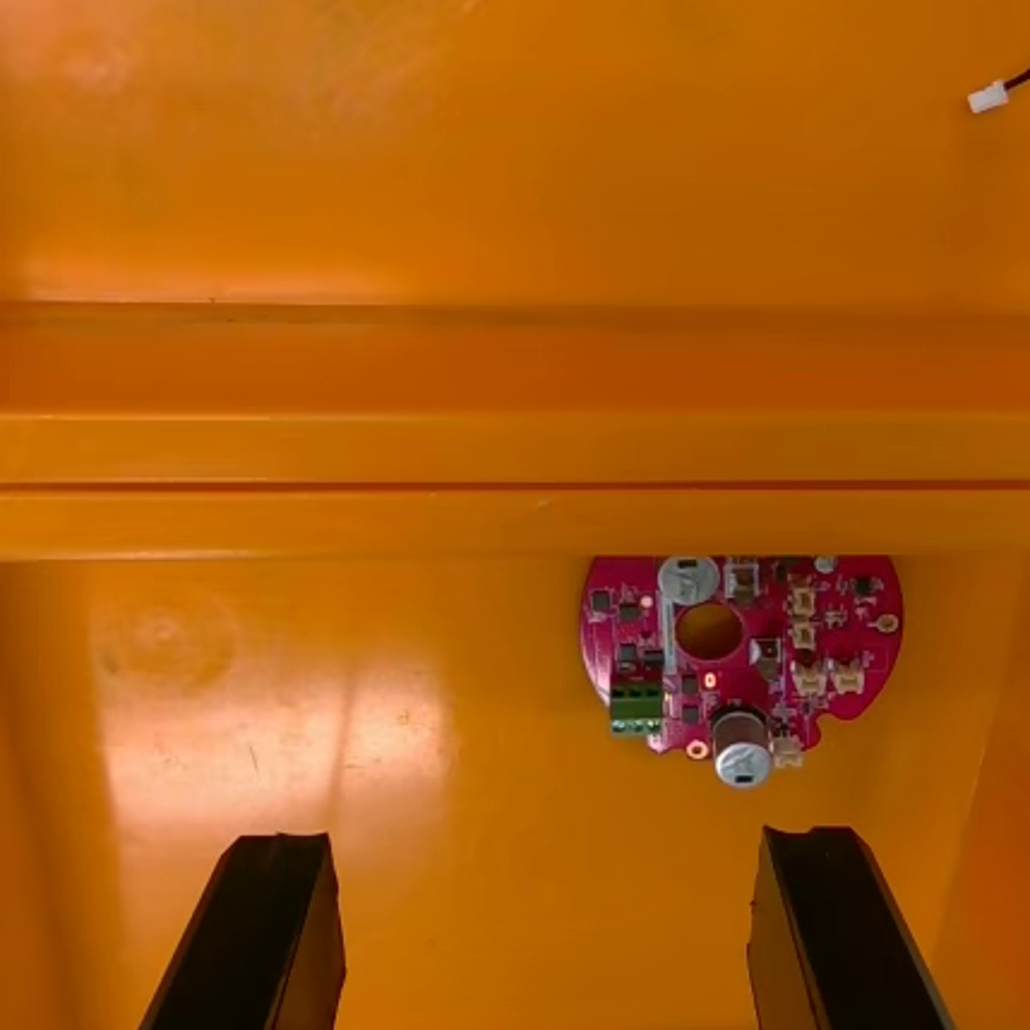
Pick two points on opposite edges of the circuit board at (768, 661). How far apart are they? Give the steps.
Actual size ≈ 8.9 cm
Edges: (587, 661), (894, 661)
Apparent size = 894 − 587 = 307 px
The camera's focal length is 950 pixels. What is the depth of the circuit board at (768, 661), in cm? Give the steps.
Distance = focal length × actual size ÷ apparent size = 950 × 8.9 ÷ 307 = 27.5 cm
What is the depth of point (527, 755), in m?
0.291
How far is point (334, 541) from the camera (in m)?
0.190
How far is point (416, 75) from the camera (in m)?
0.221
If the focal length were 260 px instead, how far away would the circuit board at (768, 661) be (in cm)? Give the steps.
Distance = focal length × actual size ÷ apparent size = 260 × 8.9 ÷ 307 = 7.5 cm
